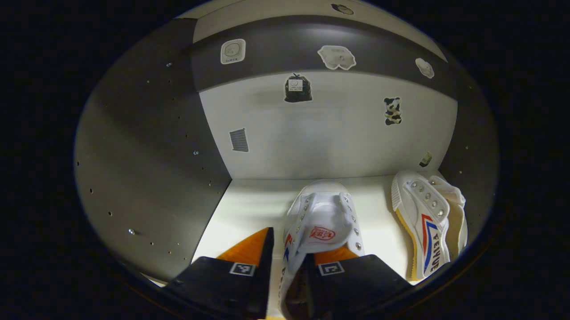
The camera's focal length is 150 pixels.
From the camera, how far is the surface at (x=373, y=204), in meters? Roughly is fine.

0.18 meters

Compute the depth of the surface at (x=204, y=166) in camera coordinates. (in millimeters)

193 millimeters

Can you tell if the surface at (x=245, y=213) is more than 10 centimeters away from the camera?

yes

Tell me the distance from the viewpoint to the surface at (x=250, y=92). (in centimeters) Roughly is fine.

16 centimeters

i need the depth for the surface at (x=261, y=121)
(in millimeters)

187 millimeters

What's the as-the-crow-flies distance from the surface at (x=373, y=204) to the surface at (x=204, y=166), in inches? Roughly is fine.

11 inches

